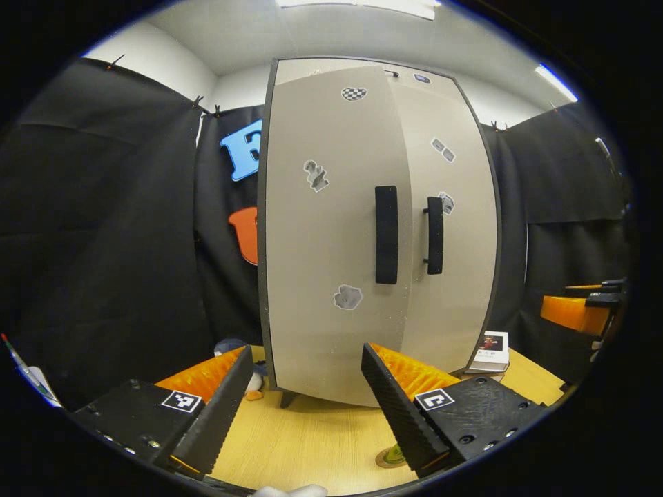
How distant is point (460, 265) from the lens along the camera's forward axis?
0.360m

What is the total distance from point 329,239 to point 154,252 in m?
0.723

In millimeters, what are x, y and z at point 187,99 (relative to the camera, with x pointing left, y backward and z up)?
(689, -682, 871)

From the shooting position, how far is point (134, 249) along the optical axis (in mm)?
545

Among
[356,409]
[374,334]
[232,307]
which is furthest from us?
[232,307]

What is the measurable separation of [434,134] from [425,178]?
0.113 meters

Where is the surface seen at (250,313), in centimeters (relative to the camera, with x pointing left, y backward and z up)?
(39.8, -100.2, -36.8)

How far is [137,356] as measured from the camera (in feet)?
1.583

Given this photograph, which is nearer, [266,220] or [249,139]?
[266,220]

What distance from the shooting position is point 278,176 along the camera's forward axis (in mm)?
369

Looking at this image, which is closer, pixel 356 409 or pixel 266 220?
pixel 266 220

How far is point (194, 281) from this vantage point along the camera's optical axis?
857 mm

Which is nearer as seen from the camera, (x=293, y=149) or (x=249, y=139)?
(x=293, y=149)

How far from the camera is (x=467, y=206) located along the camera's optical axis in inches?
13.83

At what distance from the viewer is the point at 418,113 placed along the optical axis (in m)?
0.314

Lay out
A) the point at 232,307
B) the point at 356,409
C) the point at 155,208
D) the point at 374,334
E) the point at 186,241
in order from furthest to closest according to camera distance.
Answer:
1. the point at 232,307
2. the point at 186,241
3. the point at 155,208
4. the point at 356,409
5. the point at 374,334

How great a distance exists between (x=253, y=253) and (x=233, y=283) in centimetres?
19.7

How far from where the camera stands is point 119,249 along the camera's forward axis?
482mm

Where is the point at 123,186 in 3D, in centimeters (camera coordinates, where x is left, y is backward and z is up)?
(70.7, -47.8, 25.7)

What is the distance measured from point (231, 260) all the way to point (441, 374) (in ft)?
3.349

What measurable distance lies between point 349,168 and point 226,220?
31.59 inches

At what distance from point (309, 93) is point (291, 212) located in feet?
0.942

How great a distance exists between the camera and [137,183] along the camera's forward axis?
0.539 m
